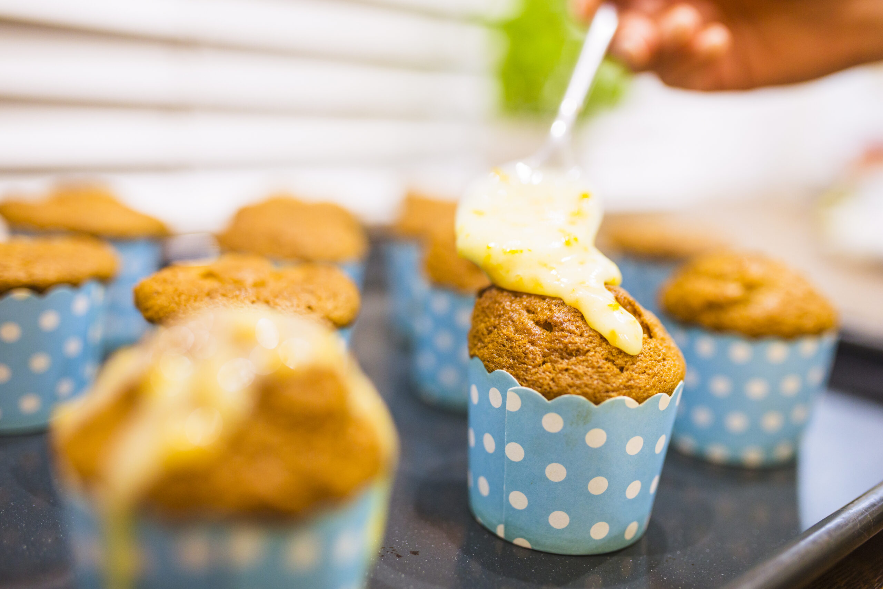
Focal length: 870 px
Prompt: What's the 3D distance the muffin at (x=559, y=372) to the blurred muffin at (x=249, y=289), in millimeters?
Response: 100 millimeters

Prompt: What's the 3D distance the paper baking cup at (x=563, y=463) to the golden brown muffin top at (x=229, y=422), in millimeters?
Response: 108 millimeters

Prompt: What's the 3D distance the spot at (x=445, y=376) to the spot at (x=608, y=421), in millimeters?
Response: 124 millimeters

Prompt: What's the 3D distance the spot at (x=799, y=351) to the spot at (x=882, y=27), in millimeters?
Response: 170 millimeters

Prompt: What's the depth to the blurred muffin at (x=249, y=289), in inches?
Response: 10.8 inches

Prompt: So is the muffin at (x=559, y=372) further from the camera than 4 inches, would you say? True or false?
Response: True

